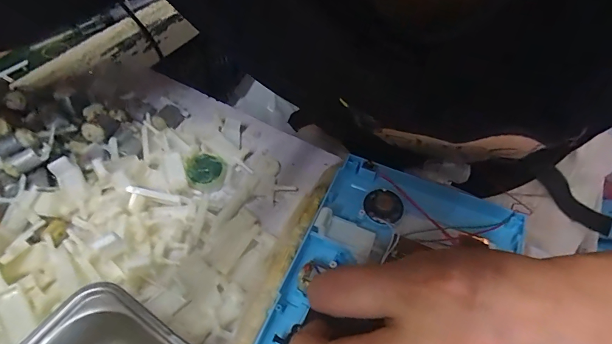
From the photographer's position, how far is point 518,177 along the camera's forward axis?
382 millimetres

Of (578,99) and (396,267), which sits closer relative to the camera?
(396,267)

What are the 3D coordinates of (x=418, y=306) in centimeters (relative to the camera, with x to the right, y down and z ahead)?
(4.4, 5.2, 14.4)

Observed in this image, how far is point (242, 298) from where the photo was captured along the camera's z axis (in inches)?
9.45

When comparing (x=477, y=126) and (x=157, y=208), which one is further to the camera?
(x=157, y=208)

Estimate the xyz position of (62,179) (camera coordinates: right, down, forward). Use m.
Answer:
(-0.194, 0.006, 0.296)

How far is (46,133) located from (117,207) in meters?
0.12

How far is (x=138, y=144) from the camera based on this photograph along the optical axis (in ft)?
1.09

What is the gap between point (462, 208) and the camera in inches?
10.68

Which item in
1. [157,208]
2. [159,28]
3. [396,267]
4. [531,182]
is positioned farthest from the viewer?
[159,28]

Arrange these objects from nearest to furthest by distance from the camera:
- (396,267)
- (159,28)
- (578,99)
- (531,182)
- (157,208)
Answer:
(396,267) < (578,99) < (157,208) < (531,182) < (159,28)

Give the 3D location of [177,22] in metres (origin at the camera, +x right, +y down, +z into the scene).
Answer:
(-0.169, -0.197, 0.488)

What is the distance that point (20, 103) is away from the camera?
33.9 cm

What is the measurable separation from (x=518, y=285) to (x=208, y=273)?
19.3 centimetres

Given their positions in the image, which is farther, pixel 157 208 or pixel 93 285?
pixel 157 208

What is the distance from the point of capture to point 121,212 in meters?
0.28

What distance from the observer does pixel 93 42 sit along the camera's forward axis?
440 millimetres

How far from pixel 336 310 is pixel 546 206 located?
34.4 centimetres

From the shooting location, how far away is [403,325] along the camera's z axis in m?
0.14

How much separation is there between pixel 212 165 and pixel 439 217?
189mm

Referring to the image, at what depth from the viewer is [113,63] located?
1.390ft

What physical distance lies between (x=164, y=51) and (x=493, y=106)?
42.2 centimetres

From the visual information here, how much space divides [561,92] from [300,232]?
17.1 cm
